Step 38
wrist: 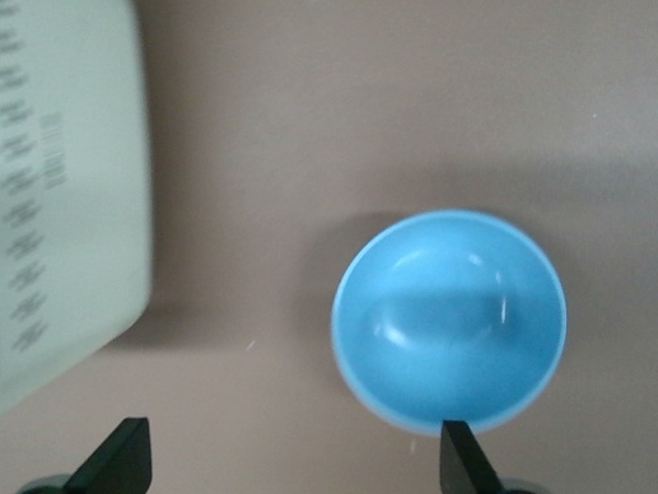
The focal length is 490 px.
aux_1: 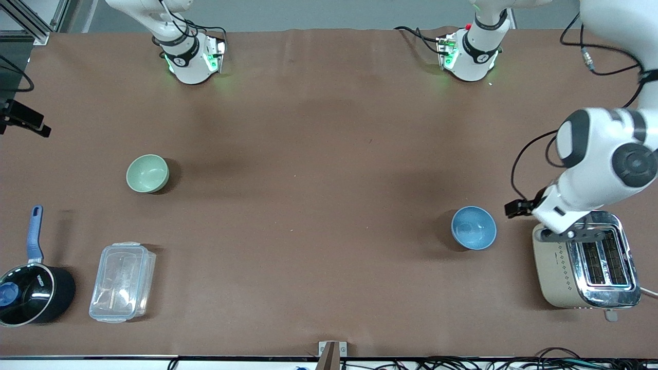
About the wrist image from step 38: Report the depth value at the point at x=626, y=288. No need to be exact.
About 324 mm.
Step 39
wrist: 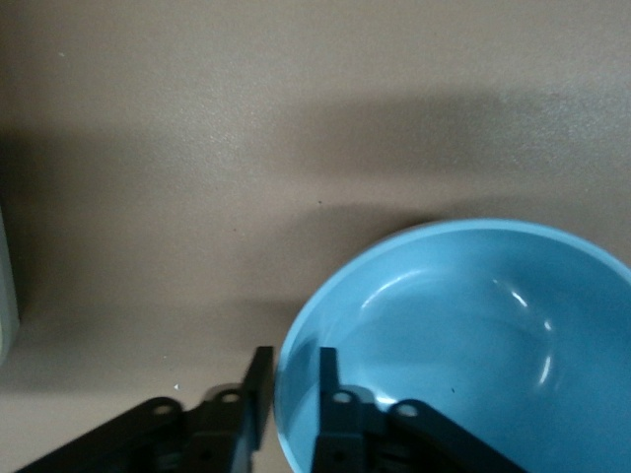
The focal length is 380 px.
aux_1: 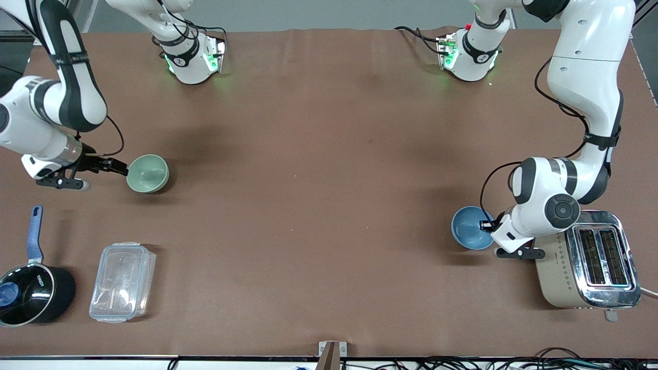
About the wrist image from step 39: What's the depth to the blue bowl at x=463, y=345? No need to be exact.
160 mm or so.
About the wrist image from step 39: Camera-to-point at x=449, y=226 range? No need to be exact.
Somewhere near 120 mm.
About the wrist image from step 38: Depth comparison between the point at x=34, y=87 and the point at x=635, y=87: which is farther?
That's the point at x=635, y=87.
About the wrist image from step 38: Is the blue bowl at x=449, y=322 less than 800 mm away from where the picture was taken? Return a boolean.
true
